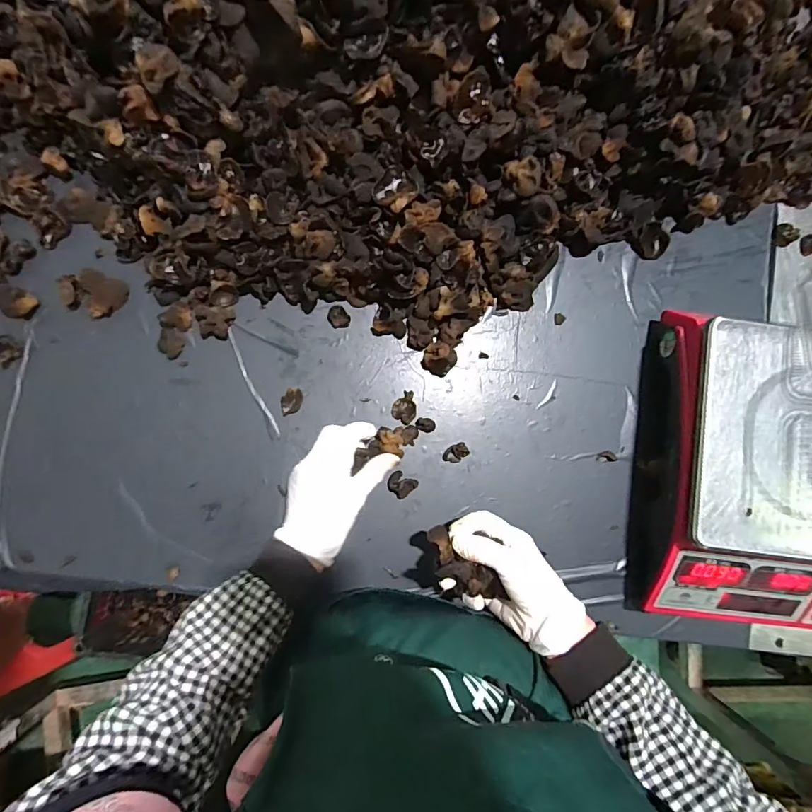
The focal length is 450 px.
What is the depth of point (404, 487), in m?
0.51
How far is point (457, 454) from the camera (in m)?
0.51
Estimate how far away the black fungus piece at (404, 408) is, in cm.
51.2
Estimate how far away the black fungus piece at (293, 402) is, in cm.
50.5
